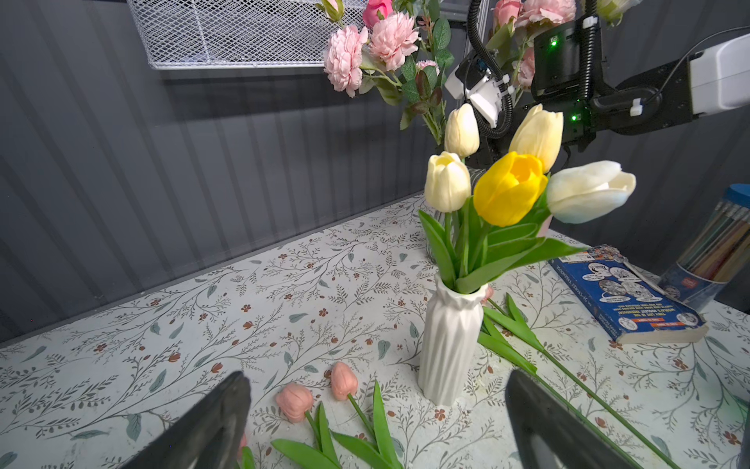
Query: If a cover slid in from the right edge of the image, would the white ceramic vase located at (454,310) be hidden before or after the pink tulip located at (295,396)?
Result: before
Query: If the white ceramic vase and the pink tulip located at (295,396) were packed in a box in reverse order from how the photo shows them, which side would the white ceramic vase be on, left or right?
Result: left
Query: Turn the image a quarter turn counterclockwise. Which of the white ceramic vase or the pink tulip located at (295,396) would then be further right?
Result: the pink tulip
